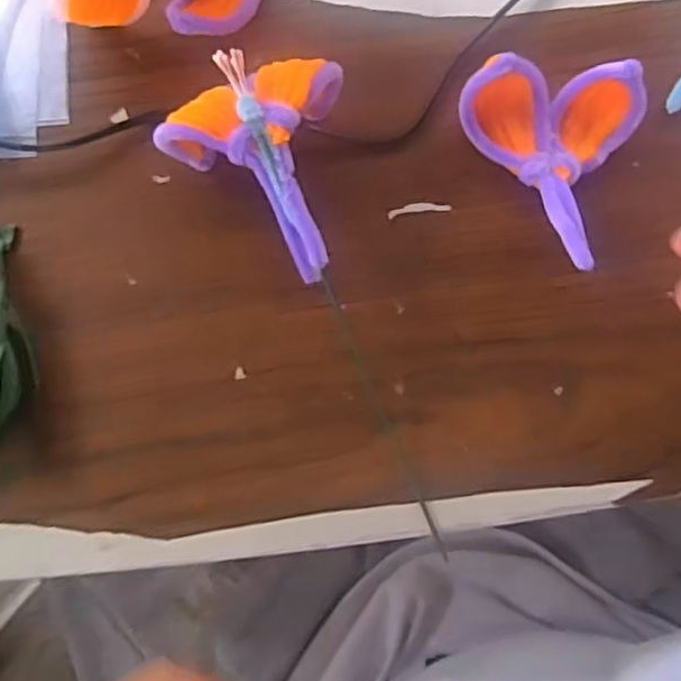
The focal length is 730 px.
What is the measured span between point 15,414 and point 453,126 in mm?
226

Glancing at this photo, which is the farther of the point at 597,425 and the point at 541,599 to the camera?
the point at 541,599

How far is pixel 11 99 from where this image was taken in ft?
1.087

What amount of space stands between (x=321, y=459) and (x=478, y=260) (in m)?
0.110

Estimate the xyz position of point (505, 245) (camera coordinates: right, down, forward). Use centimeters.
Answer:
(7.7, -4.5, 33.3)

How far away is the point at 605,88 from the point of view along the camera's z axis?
1.081 ft

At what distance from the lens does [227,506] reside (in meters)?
0.337

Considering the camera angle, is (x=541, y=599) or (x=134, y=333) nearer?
(x=134, y=333)

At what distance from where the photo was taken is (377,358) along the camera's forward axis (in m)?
0.334

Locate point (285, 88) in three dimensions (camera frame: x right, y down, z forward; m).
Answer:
(-0.022, -0.104, 0.287)

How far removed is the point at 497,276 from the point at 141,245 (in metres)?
0.162

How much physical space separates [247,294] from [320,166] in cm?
6.6

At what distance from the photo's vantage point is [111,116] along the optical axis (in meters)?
0.335

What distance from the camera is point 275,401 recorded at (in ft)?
1.101

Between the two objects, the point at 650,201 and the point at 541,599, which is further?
the point at 541,599

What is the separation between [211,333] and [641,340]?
0.189m

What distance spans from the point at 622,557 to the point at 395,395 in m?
0.256

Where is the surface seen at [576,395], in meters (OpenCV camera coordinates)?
(0.104, 0.021, 0.332)

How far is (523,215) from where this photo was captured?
0.331 metres

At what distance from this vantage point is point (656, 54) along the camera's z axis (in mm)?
336

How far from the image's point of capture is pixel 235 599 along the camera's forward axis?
51.0 cm
